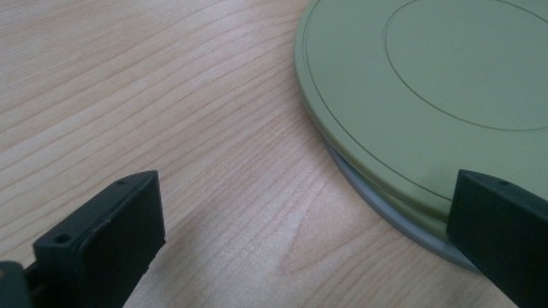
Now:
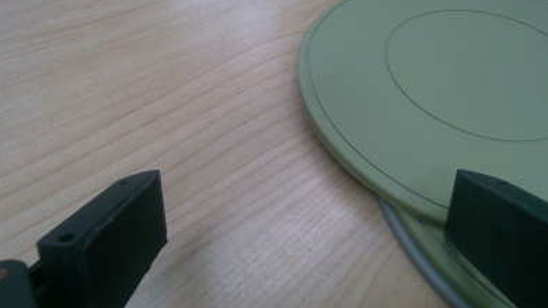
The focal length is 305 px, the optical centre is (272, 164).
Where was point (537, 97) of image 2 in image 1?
[459, 35]
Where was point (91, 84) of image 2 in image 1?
[48, 45]
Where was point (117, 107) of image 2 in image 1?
[74, 65]
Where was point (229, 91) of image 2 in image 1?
[182, 46]
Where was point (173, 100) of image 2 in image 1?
[129, 56]
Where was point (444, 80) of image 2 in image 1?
[378, 24]
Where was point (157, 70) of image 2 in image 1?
[113, 30]
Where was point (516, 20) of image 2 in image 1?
out of view
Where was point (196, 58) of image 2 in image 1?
[151, 18]
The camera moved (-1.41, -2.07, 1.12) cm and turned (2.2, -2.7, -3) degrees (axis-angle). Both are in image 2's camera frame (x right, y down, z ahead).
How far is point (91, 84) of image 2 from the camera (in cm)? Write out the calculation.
Match in image 1: (48, 45)
Lens distortion: small
Without the rotation = (48, 45) rotated by (-2.2, 2.7, 3) degrees = (78, 51)
Parallax in y = 51 - 84 = -33 px
Pixels from centre = 51 - 164 = -113 px
Depth = (focal length · move down - pixels from centre · move ahead) / parallax = (305 · (-2.07) - (-113) · 1.12) / (-33) = (-631.35 - (-126.56)) / (-33) = -504.79 / (-33) = 15.3 cm
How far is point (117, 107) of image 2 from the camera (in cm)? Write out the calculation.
Match in image 1: (74, 65)
Lens distortion: small
Without the rotation = (74, 65) rotated by (-2.2, 2.7, 3) degrees = (101, 71)
Parallax in y = 71 - 107 = -36 px
Pixels from centre = 71 - 164 = -93 px
Depth = (focal length · move down - pixels from centre · move ahead) / parallax = (305 · (-2.07) - (-93) · 1.12) / (-36) = (-631.35 - (-104.16)) / (-36) = -527.19 / (-36) = 14.6 cm
